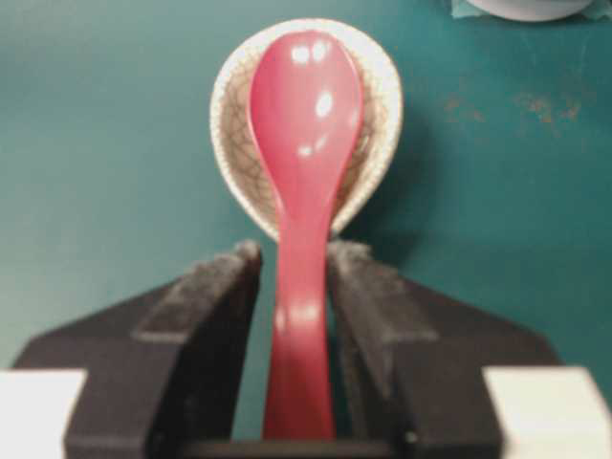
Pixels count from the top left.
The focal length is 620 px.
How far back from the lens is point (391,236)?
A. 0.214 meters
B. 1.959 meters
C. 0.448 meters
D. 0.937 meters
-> A.
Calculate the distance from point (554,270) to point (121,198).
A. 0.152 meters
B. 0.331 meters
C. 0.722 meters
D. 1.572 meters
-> A.
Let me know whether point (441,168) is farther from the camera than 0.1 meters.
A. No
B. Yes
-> B.
